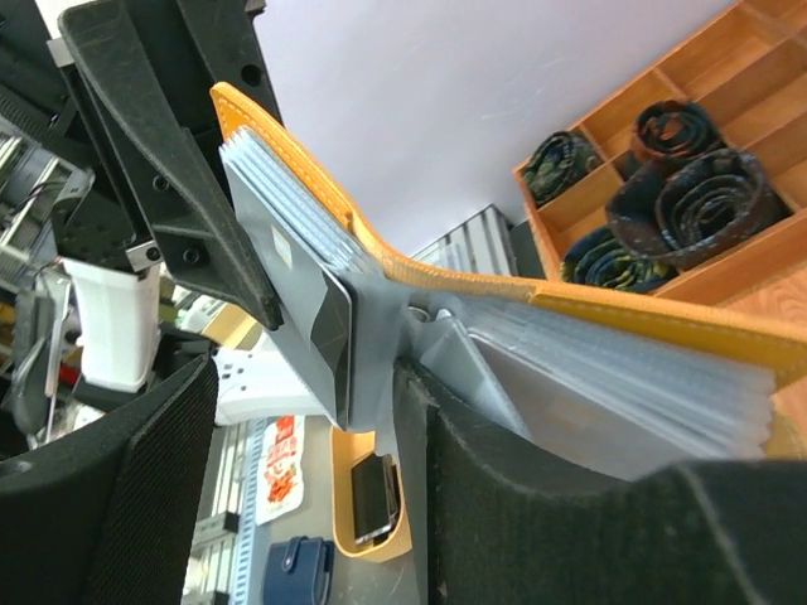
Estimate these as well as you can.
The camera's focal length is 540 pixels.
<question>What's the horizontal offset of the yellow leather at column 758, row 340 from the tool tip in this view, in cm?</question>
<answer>8.5cm to the right.</answer>
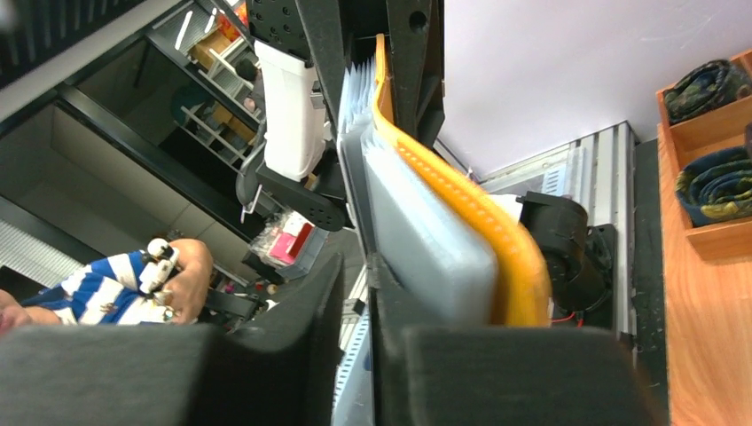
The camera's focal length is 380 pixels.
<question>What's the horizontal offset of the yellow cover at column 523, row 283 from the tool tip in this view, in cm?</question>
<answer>3.5cm to the right.</answer>
